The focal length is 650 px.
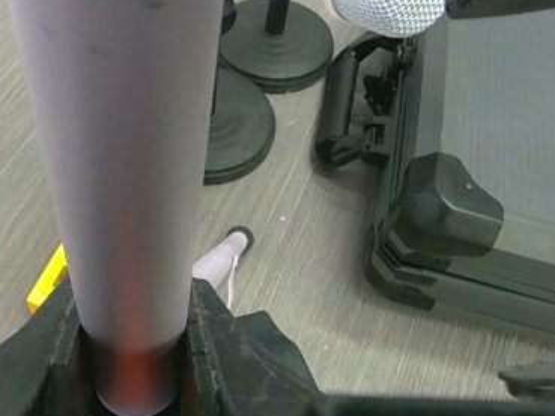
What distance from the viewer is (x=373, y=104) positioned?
20.70 inches

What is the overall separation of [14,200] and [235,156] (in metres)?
0.173

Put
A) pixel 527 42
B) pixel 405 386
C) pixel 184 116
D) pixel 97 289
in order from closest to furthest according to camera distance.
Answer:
pixel 184 116 < pixel 97 289 < pixel 405 386 < pixel 527 42

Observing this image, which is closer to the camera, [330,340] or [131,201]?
[131,201]

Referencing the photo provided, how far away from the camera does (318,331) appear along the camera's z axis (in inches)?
17.78

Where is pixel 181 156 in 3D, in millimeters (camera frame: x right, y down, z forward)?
(-11, -6, 73)

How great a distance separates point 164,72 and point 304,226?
43.7 cm

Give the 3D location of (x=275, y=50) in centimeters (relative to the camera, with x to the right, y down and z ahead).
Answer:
(-0.4, -13.6, 57.2)

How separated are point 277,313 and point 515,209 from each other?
160 millimetres

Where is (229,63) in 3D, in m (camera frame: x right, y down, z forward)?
(-0.043, -0.123, 0.559)

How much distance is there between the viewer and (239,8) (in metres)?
0.597

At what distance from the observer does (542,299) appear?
42.2 centimetres

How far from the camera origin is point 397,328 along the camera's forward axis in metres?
0.464

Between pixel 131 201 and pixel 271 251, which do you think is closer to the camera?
pixel 131 201

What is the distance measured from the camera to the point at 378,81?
51.7 centimetres

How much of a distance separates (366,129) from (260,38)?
142mm

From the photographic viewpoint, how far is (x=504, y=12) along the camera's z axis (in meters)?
0.159

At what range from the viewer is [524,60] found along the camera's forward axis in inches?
18.38

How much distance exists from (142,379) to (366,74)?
484 millimetres

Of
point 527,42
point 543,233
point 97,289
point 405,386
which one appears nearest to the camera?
point 97,289

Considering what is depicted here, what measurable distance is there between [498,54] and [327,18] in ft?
0.686

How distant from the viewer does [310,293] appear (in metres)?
0.467

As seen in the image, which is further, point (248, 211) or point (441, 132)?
point (248, 211)
